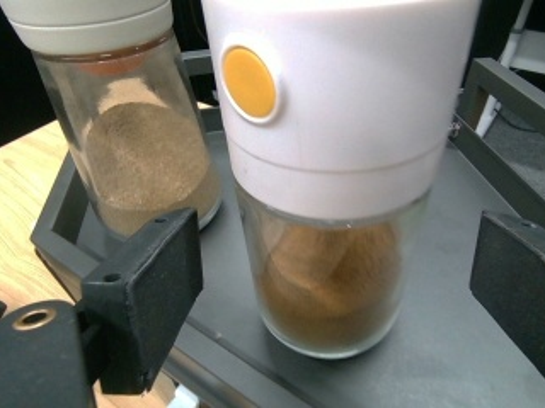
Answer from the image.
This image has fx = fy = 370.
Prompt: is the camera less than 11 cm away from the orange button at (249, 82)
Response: yes

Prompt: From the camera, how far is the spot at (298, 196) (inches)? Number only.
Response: 3.8

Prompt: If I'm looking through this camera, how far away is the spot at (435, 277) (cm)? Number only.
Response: 18.5

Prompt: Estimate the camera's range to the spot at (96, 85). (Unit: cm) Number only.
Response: 15.9

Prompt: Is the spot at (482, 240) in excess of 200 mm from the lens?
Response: no

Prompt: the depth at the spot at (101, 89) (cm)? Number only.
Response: 16.0

